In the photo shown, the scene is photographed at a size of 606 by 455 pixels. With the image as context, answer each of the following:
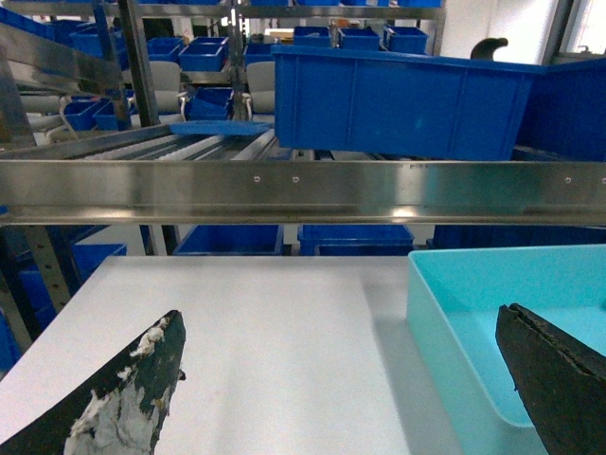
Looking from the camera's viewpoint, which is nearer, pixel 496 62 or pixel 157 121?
pixel 496 62

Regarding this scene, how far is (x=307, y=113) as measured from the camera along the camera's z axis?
2.263ft

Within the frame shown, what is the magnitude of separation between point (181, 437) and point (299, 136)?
0.520 m

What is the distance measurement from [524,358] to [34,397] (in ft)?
1.588

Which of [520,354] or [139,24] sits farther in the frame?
[139,24]

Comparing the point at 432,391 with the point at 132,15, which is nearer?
the point at 432,391

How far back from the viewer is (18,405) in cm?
39.4

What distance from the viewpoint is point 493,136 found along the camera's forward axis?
2.281ft

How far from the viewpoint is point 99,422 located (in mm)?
65

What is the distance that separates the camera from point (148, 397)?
0.261ft

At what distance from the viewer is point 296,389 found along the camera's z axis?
1.362 feet

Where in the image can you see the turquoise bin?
(492, 314)

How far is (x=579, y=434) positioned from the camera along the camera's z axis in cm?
7.6

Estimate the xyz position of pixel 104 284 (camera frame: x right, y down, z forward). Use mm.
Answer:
(-322, 79, 600)

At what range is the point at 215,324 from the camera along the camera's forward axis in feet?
1.669

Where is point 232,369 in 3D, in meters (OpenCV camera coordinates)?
(-0.089, 0.155, 0.439)

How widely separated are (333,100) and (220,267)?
0.352 m

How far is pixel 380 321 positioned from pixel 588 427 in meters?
0.443
